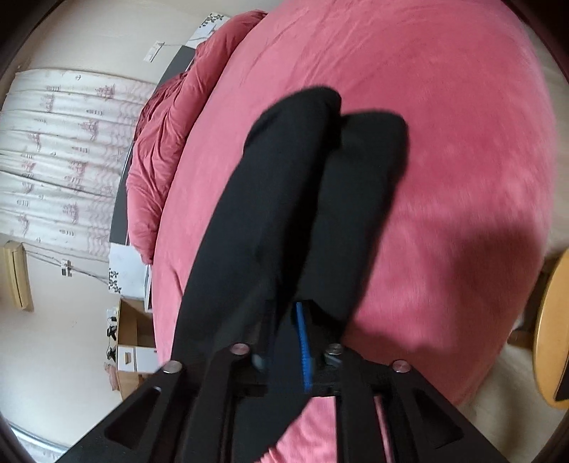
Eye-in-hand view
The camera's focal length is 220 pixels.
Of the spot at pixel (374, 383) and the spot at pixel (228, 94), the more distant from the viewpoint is the spot at pixel (228, 94).
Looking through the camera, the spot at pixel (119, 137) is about 1268 mm away.
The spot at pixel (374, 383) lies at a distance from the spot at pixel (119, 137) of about 2077 mm.
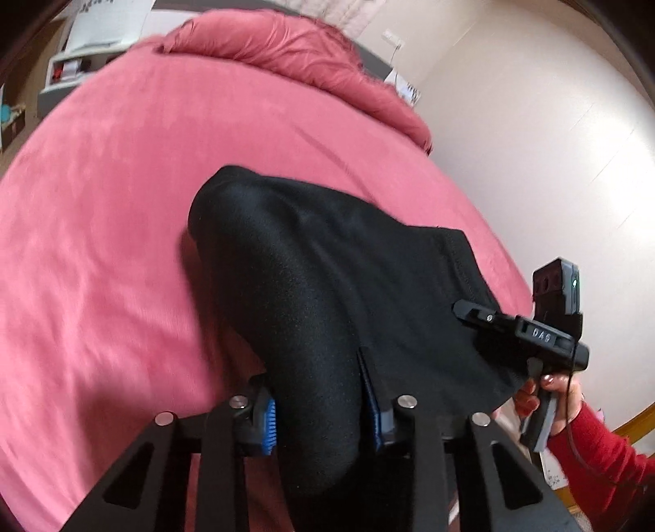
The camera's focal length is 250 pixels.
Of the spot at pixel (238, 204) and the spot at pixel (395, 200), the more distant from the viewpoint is the spot at pixel (395, 200).
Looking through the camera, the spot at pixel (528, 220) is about 1304 mm away.
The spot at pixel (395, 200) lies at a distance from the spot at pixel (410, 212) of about 40 mm.
